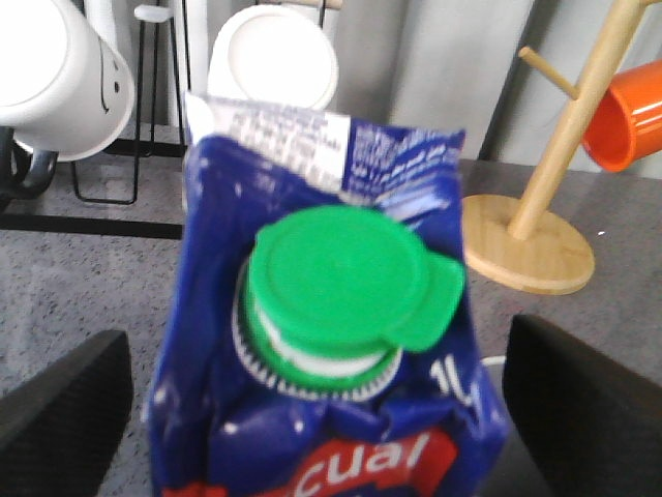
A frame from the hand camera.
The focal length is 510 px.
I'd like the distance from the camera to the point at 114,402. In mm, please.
Close to 91 mm.
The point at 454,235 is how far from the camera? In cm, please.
The camera is 9.1 cm from the point at 454,235.
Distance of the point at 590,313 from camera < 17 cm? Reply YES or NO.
NO
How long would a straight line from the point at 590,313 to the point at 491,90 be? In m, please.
About 0.255 m.
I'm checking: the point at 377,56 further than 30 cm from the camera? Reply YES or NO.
YES
